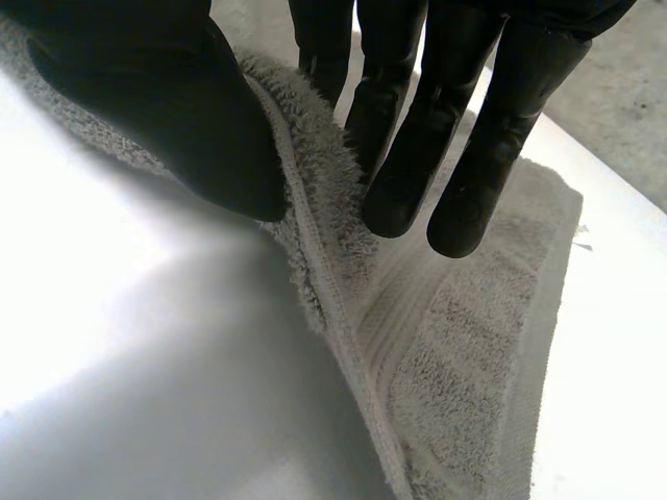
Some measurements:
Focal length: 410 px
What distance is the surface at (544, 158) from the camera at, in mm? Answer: 453mm
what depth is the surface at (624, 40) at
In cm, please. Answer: 51.4cm
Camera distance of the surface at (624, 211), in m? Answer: 0.465m
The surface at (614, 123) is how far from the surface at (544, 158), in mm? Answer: 185mm
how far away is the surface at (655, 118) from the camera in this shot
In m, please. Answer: 0.517m
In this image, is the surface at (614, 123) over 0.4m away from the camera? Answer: yes
